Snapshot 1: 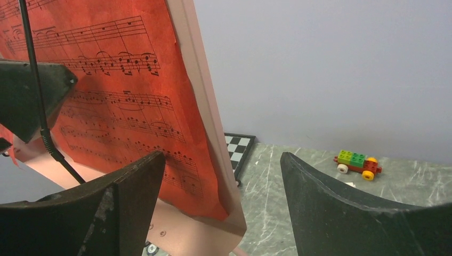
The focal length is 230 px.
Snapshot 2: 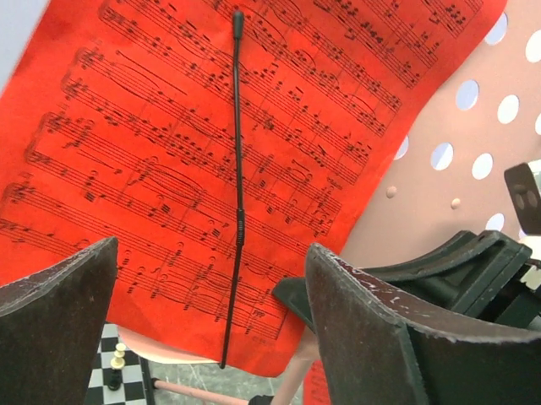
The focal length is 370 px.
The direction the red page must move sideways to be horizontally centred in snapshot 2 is right.
